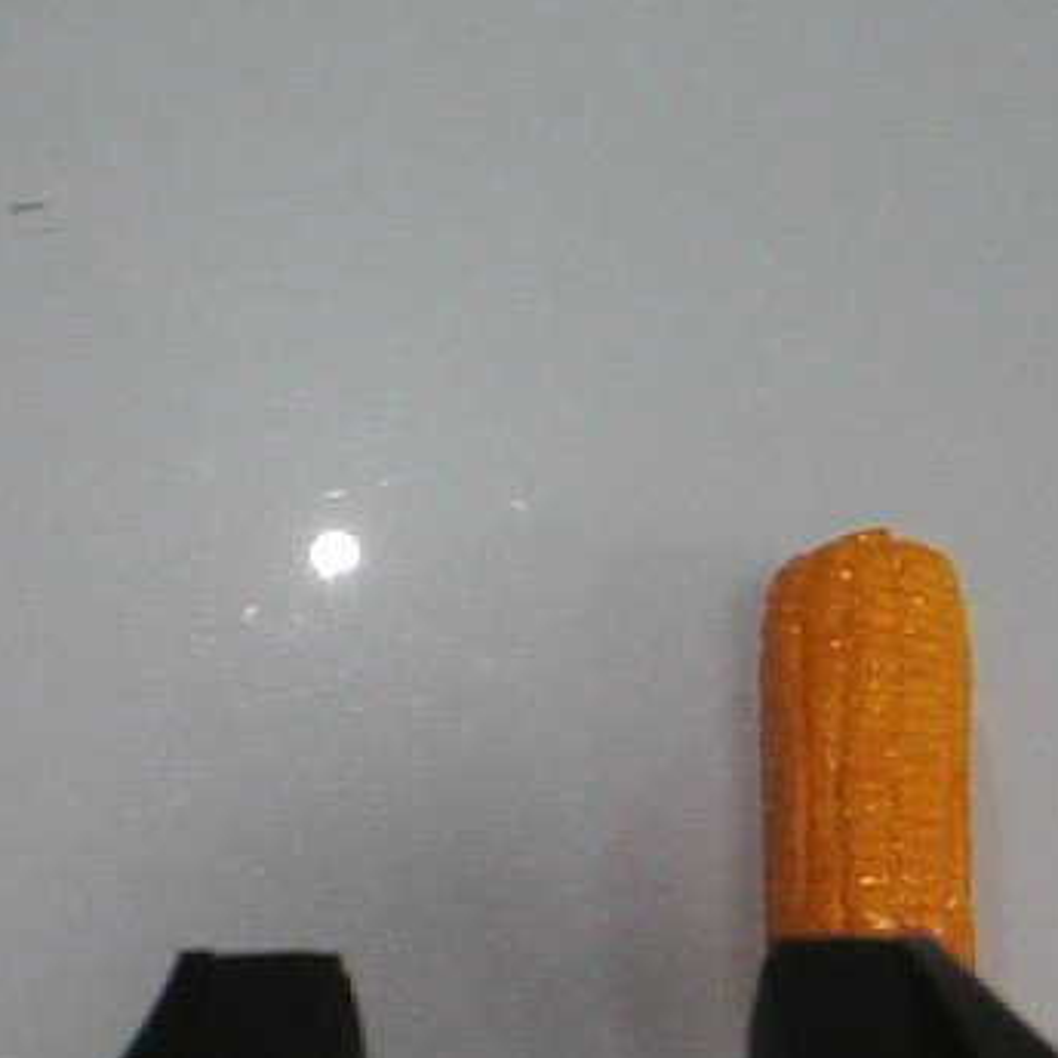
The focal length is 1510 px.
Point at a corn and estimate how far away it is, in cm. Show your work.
Location: (865, 675)
Endpoints: (764, 749), (970, 746)
Apparent size = √((970 − 764)² + (749 − 746)²) = 206 px
Physical size ≈ 4.1 cm
Depth = focal length × physical size / apparent size = 1510 × 4.1 / 206 = 30.1 cm
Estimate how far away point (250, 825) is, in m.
0.341
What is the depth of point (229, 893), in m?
0.334
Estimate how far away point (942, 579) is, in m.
0.317
